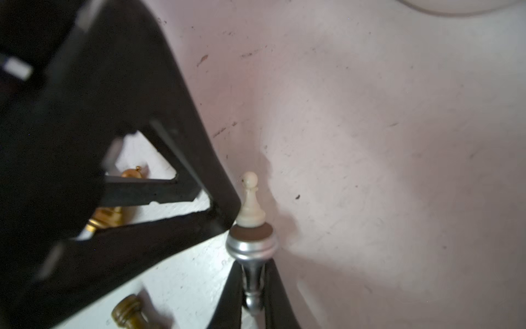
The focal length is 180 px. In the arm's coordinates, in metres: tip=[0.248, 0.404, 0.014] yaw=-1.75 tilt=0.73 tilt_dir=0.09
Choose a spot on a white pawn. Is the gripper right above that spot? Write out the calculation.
White pawn: pixel (251, 216)
Spot straight below the gripper: (255, 268)
Gap right in the image ~ 0.000 m
Gap up in the image ~ 0.024 m
Image right, in the arm's axes = (cos(yaw), sin(yaw)) = (cos(-1.75), sin(-1.75)) = (-0.178, -0.984)
Image up, in the arm's axes = (-sin(yaw), cos(yaw)) = (0.984, -0.178)
Move = gap right * image right + gap up * image up = 0.000 * (-0.178, -0.984) + 0.024 * (0.984, -0.178) = (0.024, -0.004) m
New position = tip + move = (0.248, 0.404) + (0.024, -0.004) = (0.272, 0.400) m
Distance to move = sqrt(0.024**2 + (-0.004)**2) = 0.024 m
Lined up (within 0.02 m)? 0.024 >= 0.02, so no
